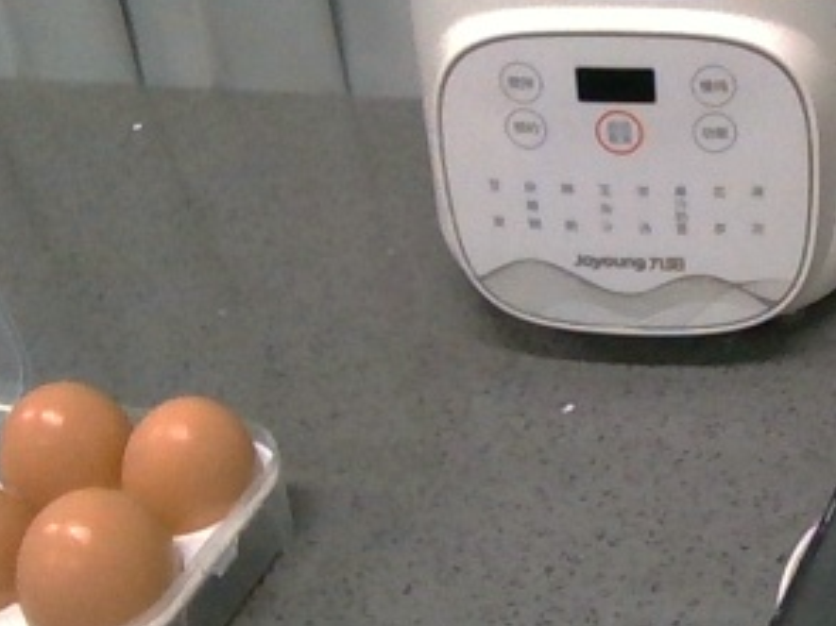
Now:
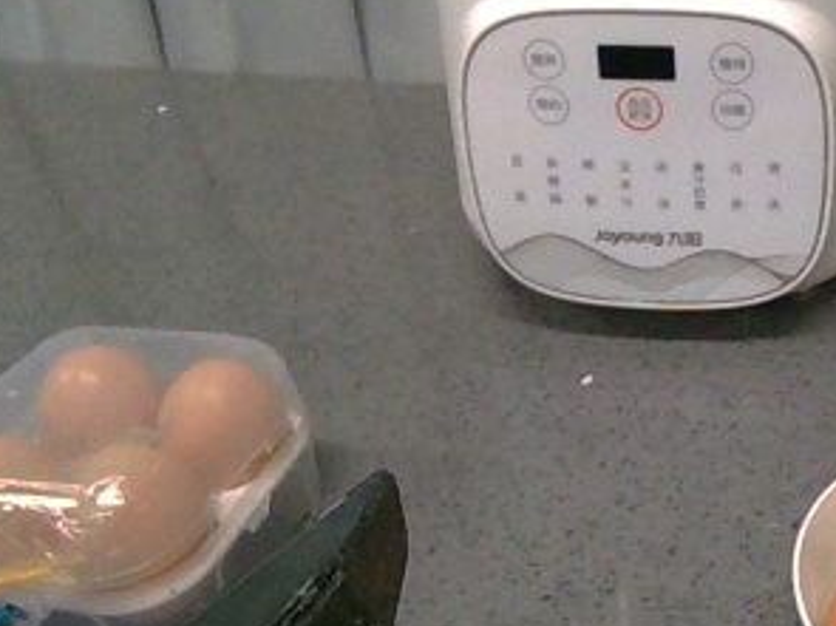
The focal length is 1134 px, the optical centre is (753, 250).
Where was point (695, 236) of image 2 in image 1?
[678, 261]
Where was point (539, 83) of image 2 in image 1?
[517, 106]
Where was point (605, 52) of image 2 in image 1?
[583, 74]
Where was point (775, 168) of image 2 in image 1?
[758, 191]
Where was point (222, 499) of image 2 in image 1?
[188, 543]
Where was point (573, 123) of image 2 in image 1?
[552, 146]
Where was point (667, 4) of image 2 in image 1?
[647, 25]
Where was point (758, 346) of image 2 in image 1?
[743, 371]
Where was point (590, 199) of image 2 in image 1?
[570, 224]
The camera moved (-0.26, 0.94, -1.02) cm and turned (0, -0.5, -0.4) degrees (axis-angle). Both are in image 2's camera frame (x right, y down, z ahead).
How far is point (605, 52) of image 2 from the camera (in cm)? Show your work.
Match in image 1: (583, 74)
Lens distortion: small
With the camera's turn undone = (583, 74) rotated by (0, 0.5, 0.4) degrees = (594, 73)
Shift in y = 73 − 52 = 21 px
Pixels from centre = 73 − 250 = -177 px
Depth = (focal length × move down − pixels from centre × move ahead) ÷ shift = (1134 × 0.94 − (-177) × (-1.02)) ÷ 21 = (1065.96 − 180.54) ÷ 21 = 885.42 ÷ 21 = 42.2 cm
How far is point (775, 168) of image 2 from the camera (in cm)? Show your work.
Match in image 1: (758, 191)
Lens distortion: small
With the camera's turn undone = (758, 191) rotated by (0, 0.5, 0.4) degrees = (768, 191)
Shift in y = 191 − 168 = 23 px
Pixels from centre = 191 − 250 = -59 px
Depth = (focal length × move down − pixels from centre × move ahead) ÷ shift = (1134 × 0.94 − (-59) × (-1.02)) ÷ 23 = (1065.96 − 60.18) ÷ 23 = 1005.78 ÷ 23 = 43.7 cm
